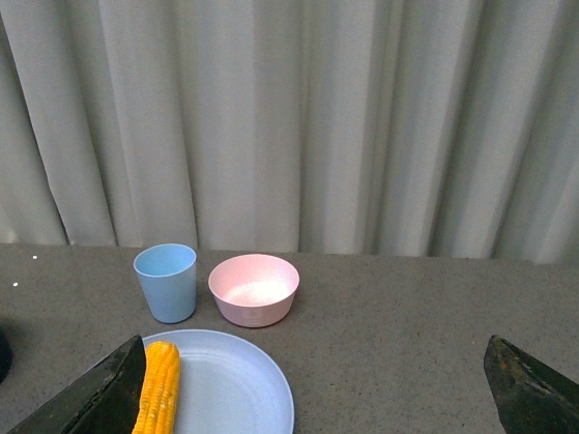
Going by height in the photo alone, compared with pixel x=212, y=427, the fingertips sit higher.
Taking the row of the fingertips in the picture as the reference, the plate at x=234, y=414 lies below it.
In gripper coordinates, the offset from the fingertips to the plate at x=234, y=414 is 47 millimeters left, 274 millimeters down and 198 millimeters forward.
